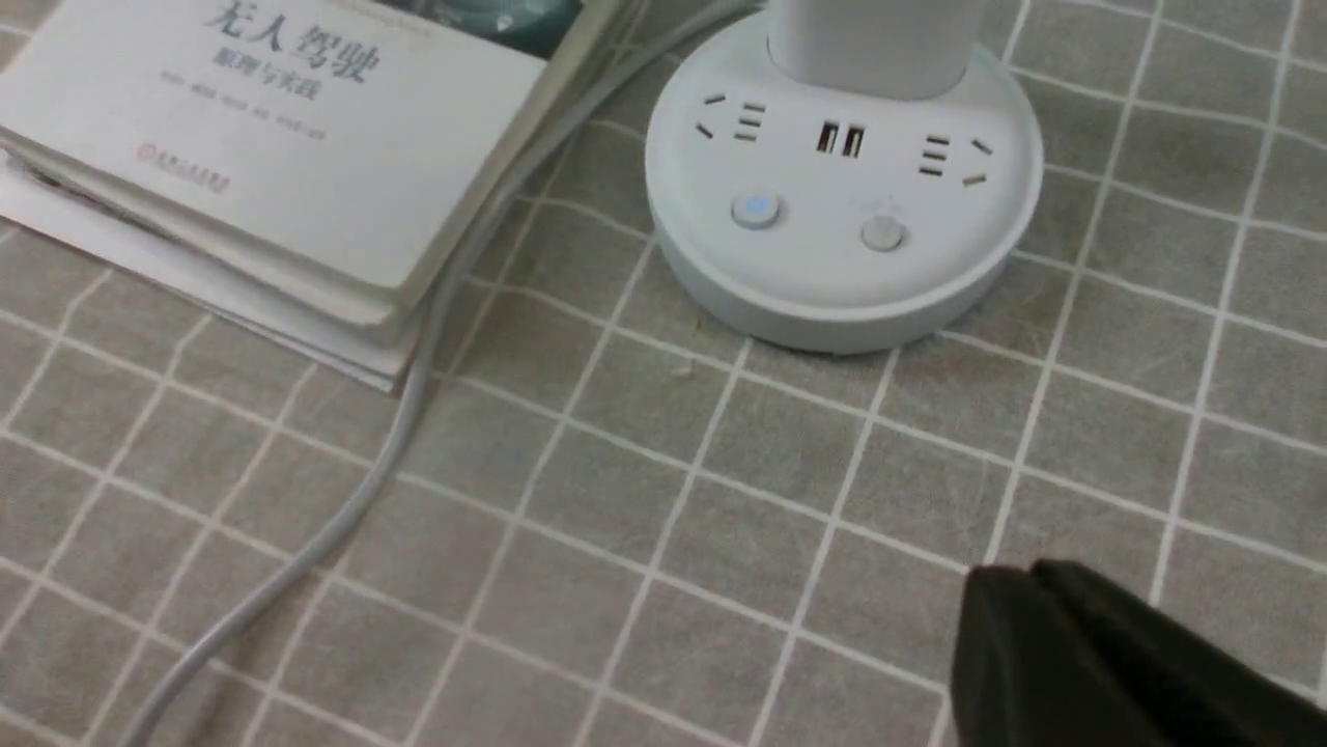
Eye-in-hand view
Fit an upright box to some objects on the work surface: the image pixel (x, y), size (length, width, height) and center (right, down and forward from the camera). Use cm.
- round white power strip: [799, 216]; [12.9, 11.2, 3.4]; [5.8, -6.2, 32.8] cm

